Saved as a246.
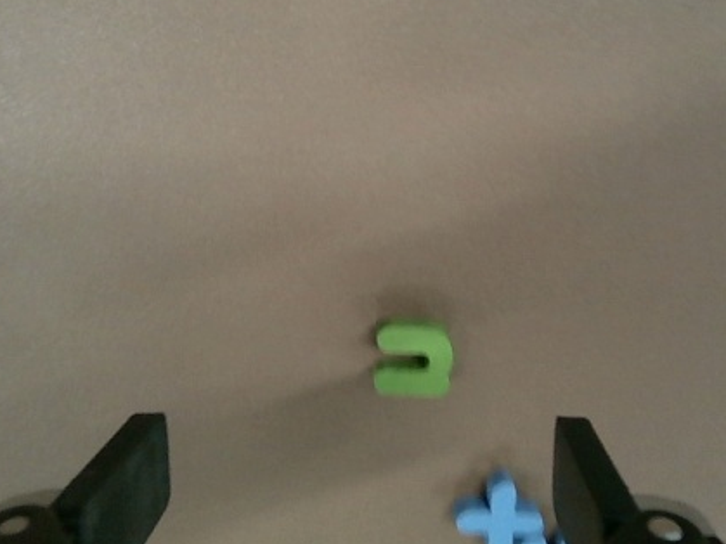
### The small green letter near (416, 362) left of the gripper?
No.

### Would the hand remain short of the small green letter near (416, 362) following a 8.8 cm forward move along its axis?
No.

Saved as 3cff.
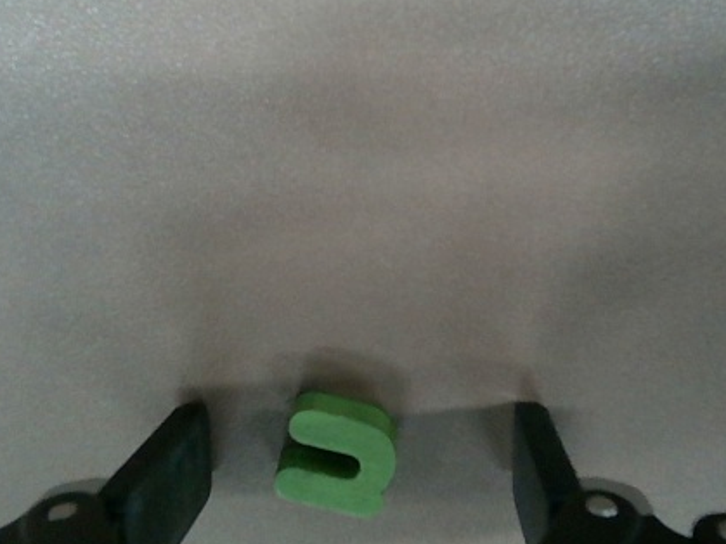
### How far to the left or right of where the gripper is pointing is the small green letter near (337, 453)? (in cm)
My estimate is 0.4 cm to the left.

